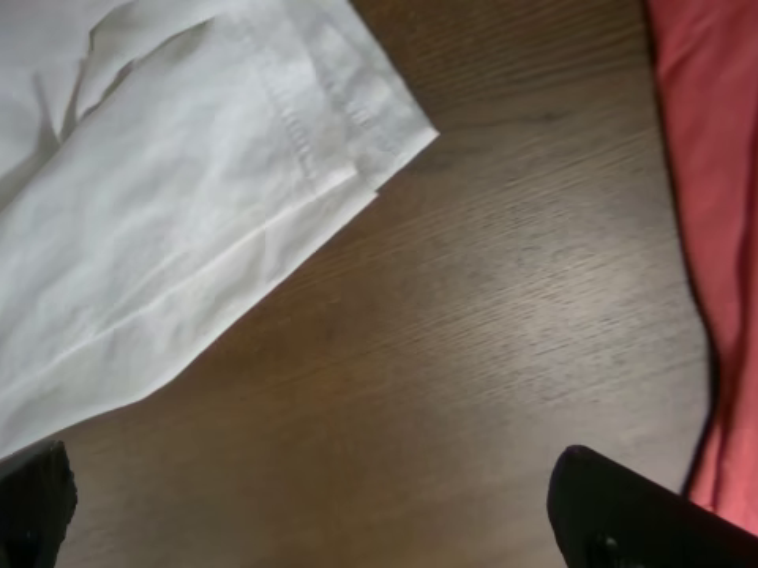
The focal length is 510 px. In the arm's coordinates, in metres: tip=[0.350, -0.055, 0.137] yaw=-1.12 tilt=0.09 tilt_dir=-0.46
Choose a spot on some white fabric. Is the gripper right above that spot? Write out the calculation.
White fabric: pixel (92, 158)
Where the gripper would land: (290, 240)
Offset right in the picture ≈ -0.083 m
Offset up in the picture ≈ 0.037 m
Picture right, in the arm's axes = (cos(yaw), sin(yaw)) = (cos(-1.12), sin(-1.12)) = (0.436, -0.900)
Picture up, in the arm's axes = (-sin(yaw), cos(yaw)) = (0.900, 0.436)
Move = offset right × picture right + offset up × picture up = -0.083 × (0.436, -0.900) + 0.037 × (0.900, 0.436) = (-0.003, 0.091) m
Goal = tip + move = (0.350, -0.055) + (-0.003, 0.091) = (0.347, 0.036) m
Length of the move = √((-0.003)² + 0.091²) = 0.091 m
Lined up (within 0.02 m)? 0.091 ≥ 0.02, so no
